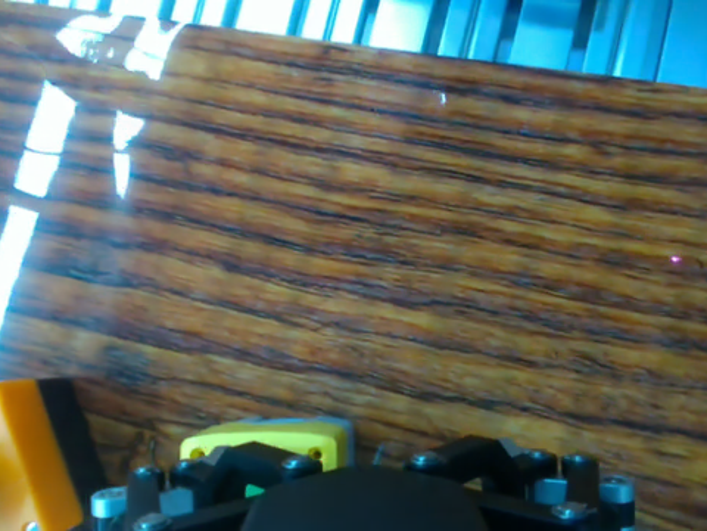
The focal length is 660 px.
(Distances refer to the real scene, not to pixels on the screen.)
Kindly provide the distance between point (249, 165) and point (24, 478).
19.1 centimetres
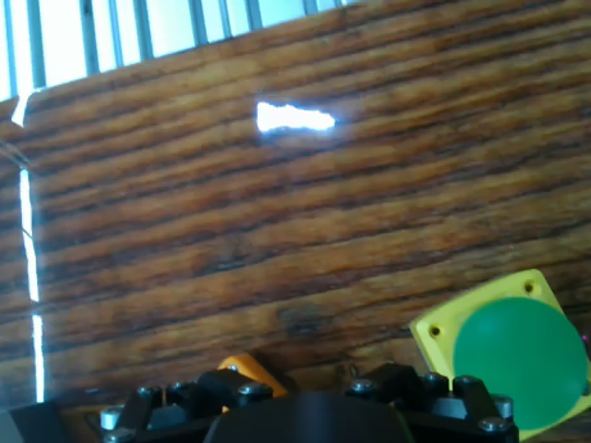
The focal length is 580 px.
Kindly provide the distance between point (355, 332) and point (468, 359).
10.1 centimetres
